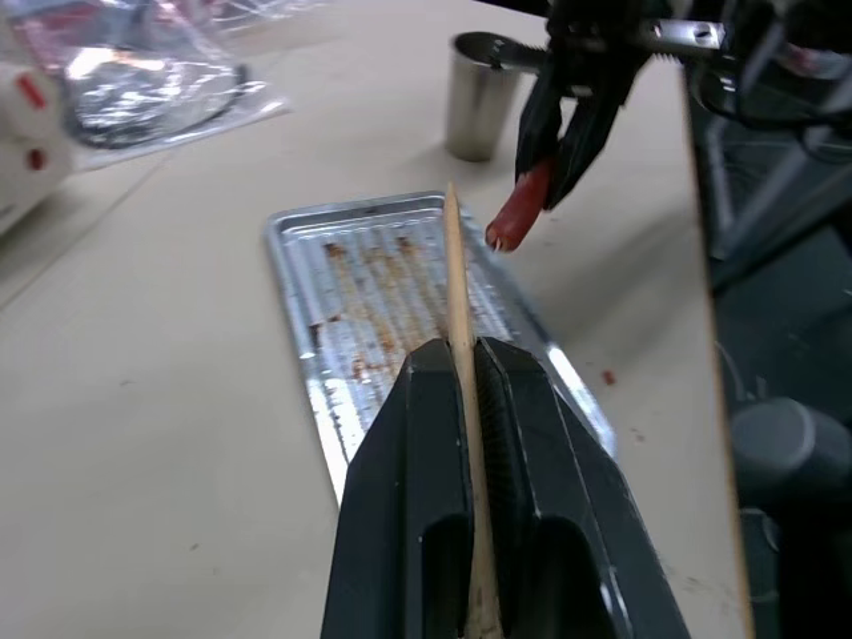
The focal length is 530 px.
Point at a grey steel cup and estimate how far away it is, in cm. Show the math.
Position in the image: (483, 85)
Edges: (449, 95), (511, 99)
Span in the image = sqrt((511 - 449)**2 + (99 - 95)**2) = 62 px
True span ~ 4.8 cm
Depth = focal length * true span / span in the image = 530 * 4.8 / 62 = 41.0 cm
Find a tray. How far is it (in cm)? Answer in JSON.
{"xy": [360, 265], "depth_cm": 32.0}
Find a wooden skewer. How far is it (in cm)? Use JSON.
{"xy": [483, 605], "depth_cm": 6.6}
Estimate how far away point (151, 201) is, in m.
0.348
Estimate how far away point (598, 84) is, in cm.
26.5
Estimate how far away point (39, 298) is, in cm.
28.9
